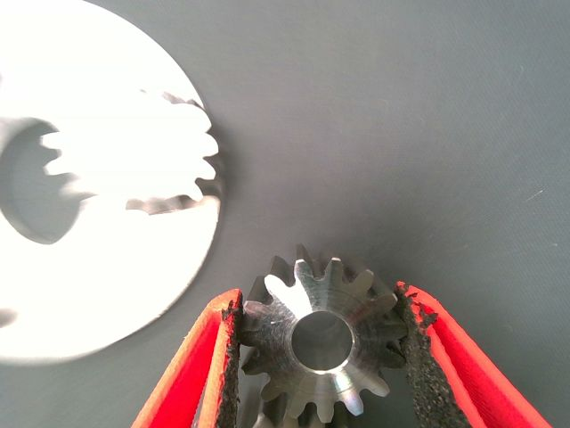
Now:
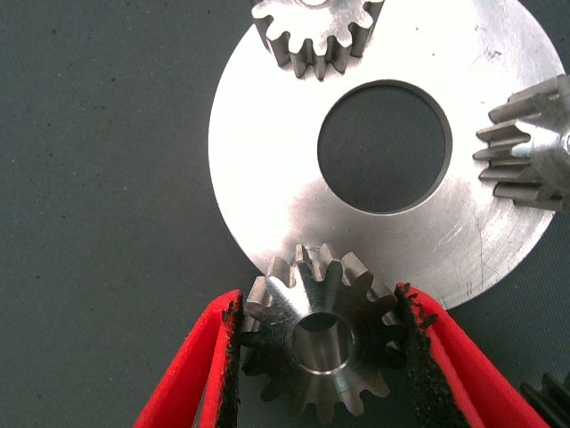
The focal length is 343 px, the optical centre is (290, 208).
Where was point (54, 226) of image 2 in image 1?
out of view
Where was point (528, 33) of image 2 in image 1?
[143, 66]
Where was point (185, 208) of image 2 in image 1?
out of view
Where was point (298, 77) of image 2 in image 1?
out of view
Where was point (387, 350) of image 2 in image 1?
on the gripper
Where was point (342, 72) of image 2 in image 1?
out of view
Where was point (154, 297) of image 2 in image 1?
out of view
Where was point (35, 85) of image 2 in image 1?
out of view
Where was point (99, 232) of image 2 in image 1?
out of view
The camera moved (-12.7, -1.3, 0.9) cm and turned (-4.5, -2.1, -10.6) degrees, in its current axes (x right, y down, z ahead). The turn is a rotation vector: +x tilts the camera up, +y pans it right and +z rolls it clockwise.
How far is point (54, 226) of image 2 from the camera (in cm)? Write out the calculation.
In image 1: out of view, so can't triangulate
Estimated depth ≈ 15.0 cm
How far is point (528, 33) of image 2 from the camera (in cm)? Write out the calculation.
In image 1: (143, 66)
Lens distortion: small
Corrected for the turn = (143, 66) rotated by (4.5, 2.1, 10.6) degrees = (184, 11)
Disparity in x = 184 - 528 = -344 px
Pixels from centre = 184 - 290 = -106 px
Depth = (focal length × move right - pixels from centre × move ahead) / disparity = (343 × (-12.7) - (-106) × 0.9) / (-344) = (-4356.1 - (-95.4)) / (-344) = -4260.7 / (-344) = 12.4 cm
